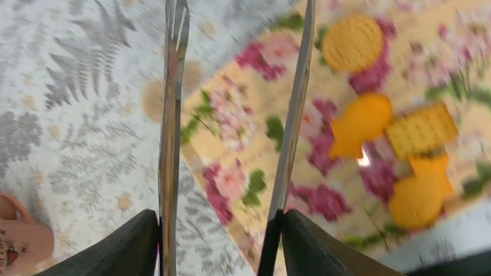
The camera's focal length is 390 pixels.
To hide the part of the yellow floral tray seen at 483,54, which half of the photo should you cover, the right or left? Right
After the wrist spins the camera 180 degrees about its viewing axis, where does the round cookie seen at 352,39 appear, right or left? Left
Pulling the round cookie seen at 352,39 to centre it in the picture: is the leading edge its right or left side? Left
